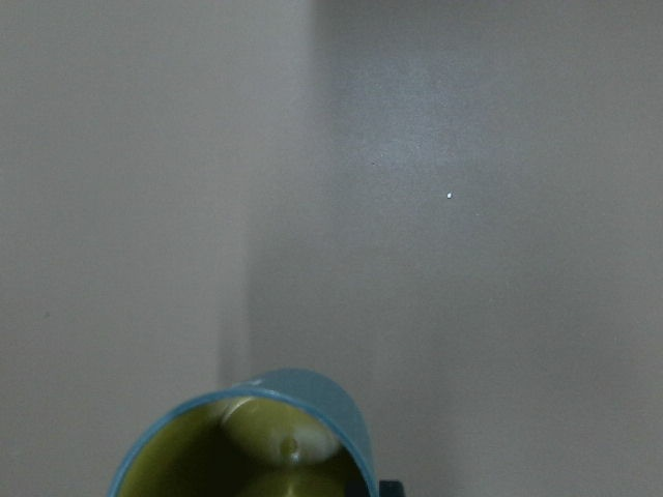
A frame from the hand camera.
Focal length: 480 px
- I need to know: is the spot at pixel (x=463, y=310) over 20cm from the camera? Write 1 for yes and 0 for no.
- 1
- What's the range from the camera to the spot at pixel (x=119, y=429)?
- 32.0cm.
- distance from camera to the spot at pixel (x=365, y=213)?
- 32.7cm.
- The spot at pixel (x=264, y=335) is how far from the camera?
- 32.0cm.
